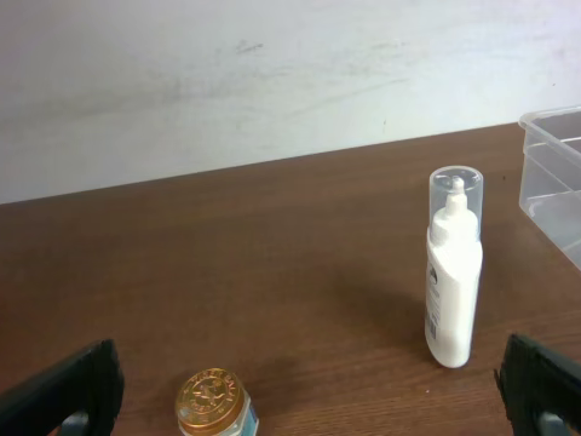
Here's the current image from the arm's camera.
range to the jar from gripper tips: 15 centimeters
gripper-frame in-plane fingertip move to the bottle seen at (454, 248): right 8 centimeters / down 4 centimeters
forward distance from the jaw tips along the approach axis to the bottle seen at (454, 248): 12 centimeters
